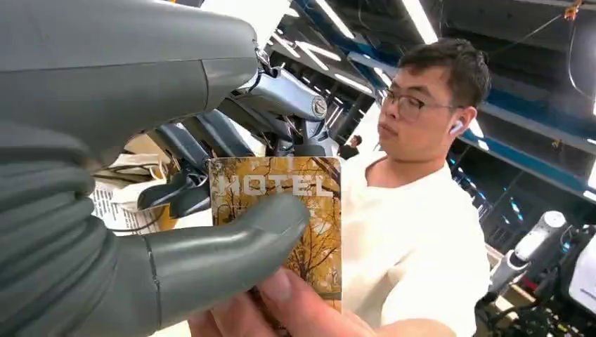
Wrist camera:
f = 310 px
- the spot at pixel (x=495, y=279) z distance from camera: 161.3 centimeters
